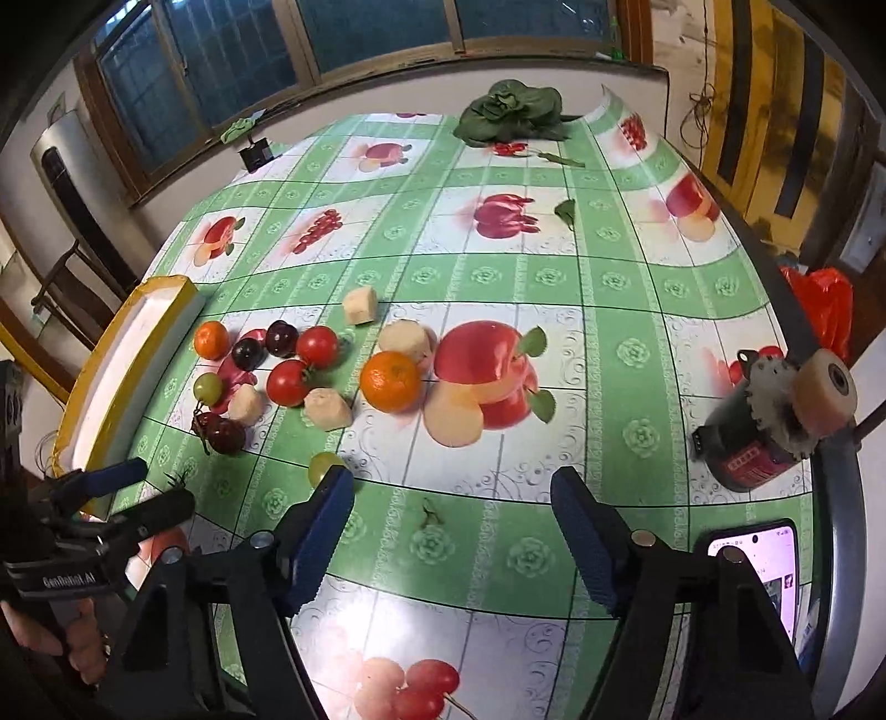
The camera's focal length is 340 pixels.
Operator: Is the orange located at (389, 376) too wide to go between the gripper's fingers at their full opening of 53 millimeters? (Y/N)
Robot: N
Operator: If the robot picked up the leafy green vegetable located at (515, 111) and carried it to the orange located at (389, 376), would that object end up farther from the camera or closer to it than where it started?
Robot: closer
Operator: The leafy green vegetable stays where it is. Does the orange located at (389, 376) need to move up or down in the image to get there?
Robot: up
